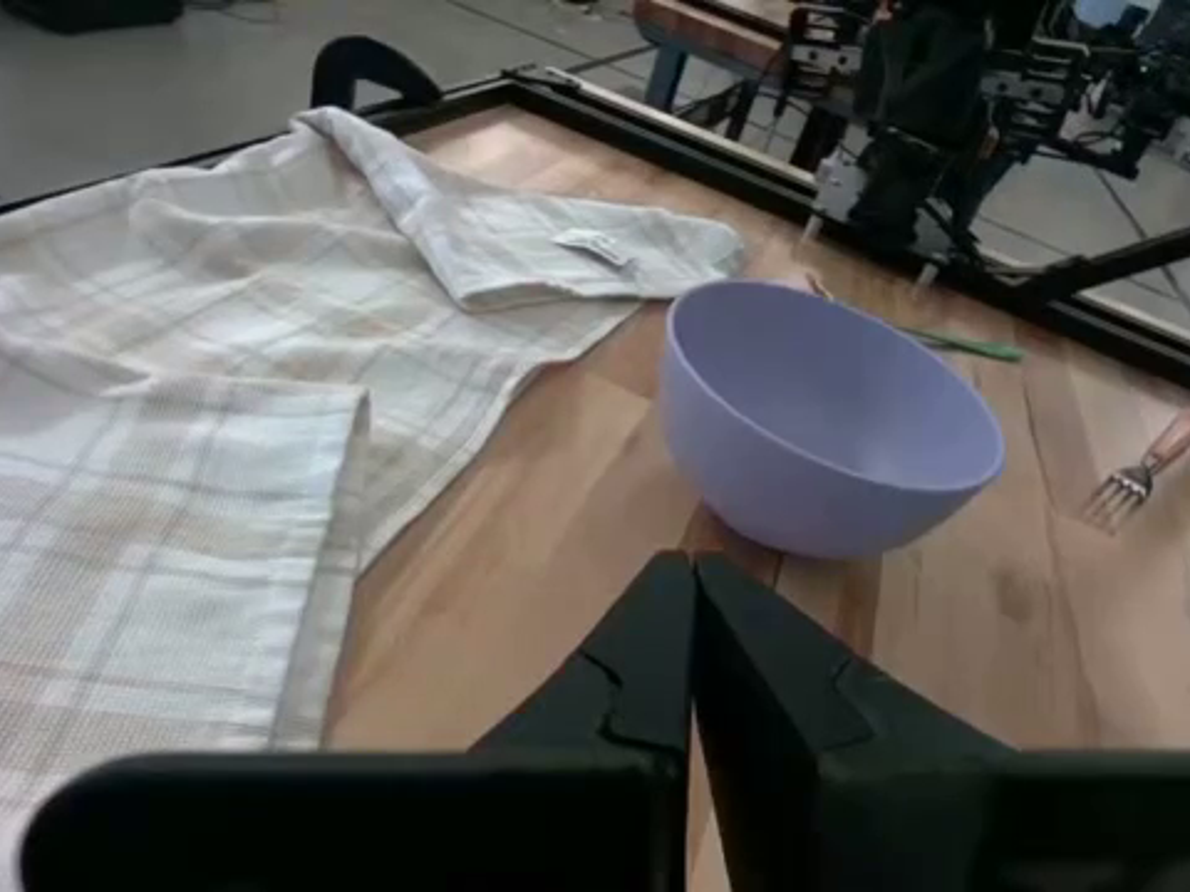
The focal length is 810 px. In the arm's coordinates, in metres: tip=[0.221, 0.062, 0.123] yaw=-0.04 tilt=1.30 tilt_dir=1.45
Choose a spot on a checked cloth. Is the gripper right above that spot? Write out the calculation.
Checked cloth: pixel (187, 370)
Where the gripper would land: below the picture
Offset right in the picture: about -0.161 m
Offset up in the picture: about 0.205 m
Picture right, in the arm's axes = (cos(yaw), sin(yaw)) = (cos(-0.04), sin(-0.04)) = (0.999, -0.040)
Picture up, in the arm's axes = (-sin(yaw), cos(yaw)) = (0.040, 0.999)
Move = offset right * picture right + offset up * picture up = -0.161 * (0.999, -0.040) + 0.205 * (0.040, 0.999) = (-0.153, 0.211) m
New position = tip + move = (0.221, 0.062) + (-0.153, 0.211) = (0.068, 0.273) m
Distance to move = sqrt((-0.153)^2 + 0.211^2) = 0.261 m
Lined up (within 0.02 m)? 0.261 >= 0.02, so no
